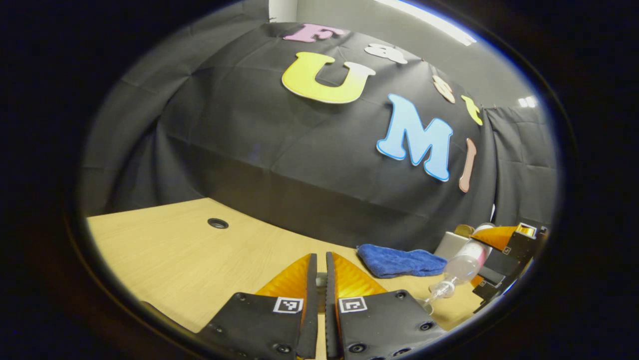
**Question:** the spot at pixel [421, 147] vs the cloth near [400, 260], which is further away
**Answer:** the spot at pixel [421, 147]

**Question:** Depth of the spot at pixel [244, 189] minus depth of the spot at pixel [288, 250] in centimeters?
**Answer:** roughly 12.2 cm

**Question:** In three-dimensional space, how far apart are the spot at pixel [288, 250] and the cloth near [400, 260] in centimeters?
**Answer:** roughly 33.6 cm

**Question:** How far away does the spot at pixel [298, 247] sit from the point where this was shot in centimeters?
**Answer:** roughly 40.0 cm

**Question:** Please report the distance between the lens and the spot at pixel [350, 173]. Report lengths in centimeters.
**Answer:** roughly 51.4 cm

